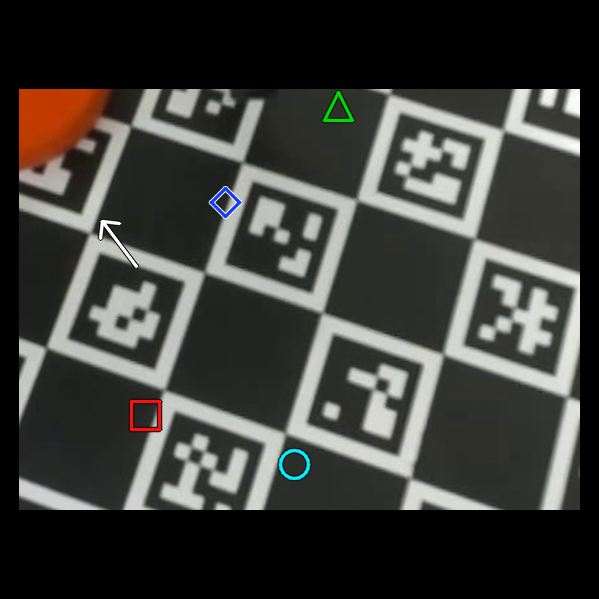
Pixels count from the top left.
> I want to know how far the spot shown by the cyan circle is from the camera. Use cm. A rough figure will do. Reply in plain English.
Estimated at 15 cm.
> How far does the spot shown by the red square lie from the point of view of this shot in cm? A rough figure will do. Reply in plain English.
Close to 15 cm.
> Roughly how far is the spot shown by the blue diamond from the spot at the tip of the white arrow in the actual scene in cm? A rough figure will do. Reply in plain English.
About 2 cm, straight-line.
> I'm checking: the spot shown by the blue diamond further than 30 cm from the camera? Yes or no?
no
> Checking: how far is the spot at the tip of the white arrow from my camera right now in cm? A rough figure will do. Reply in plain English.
Close to 16 cm.
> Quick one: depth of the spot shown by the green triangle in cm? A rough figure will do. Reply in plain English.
I'd say 16 cm.
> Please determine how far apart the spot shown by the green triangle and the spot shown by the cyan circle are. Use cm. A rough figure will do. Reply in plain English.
~6 cm
